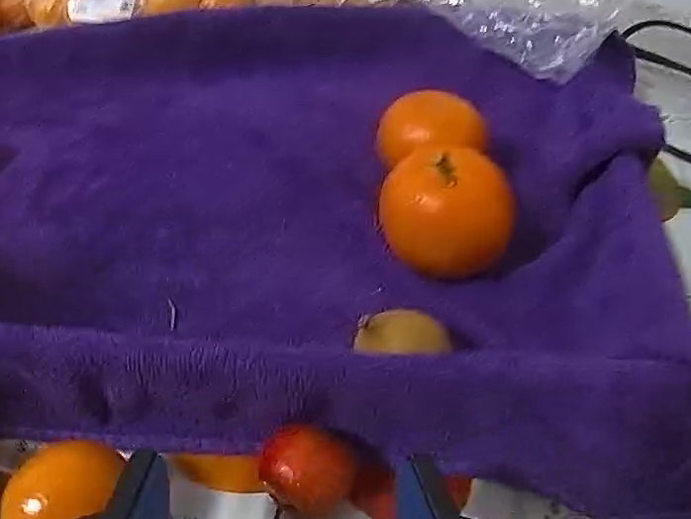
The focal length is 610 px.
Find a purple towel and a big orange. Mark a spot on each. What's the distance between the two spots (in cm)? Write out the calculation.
Purple towel: pixel (195, 164), depth: about 24.3 cm
Big orange: pixel (447, 209), depth: about 16.9 cm
Offset across the image: about 8.8 cm
Depth offset = 24.3 - 16.9 = 7.4 cm
Straight-line distance = sqrt(offset across the image^2 + depth offset^2) = sqrt(8.8^2 + 7.4^2) = 11.5 cm
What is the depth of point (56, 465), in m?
0.134
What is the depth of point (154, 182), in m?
0.238
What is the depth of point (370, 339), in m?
0.153
